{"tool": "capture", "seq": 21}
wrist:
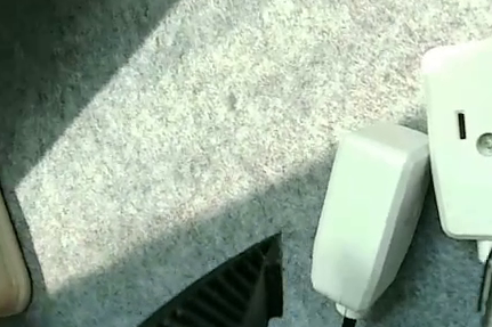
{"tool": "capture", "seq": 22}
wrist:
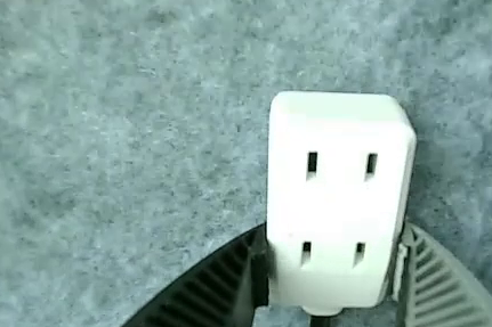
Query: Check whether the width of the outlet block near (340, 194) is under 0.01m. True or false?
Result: false
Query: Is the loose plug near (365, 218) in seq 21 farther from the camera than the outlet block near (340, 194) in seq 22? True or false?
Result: true
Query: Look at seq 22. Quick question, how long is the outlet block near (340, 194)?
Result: 0.054m
